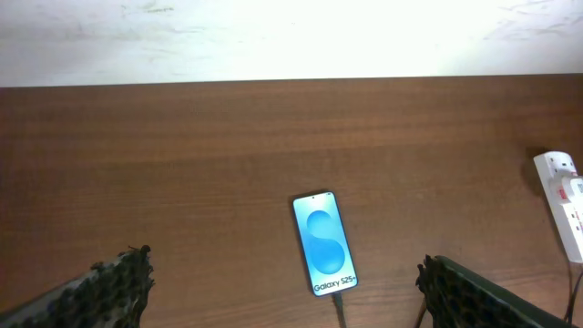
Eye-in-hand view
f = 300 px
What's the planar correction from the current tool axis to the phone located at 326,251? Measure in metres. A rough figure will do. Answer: 0.06 to the right, 0.27 down
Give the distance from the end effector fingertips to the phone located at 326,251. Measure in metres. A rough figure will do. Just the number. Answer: 0.40
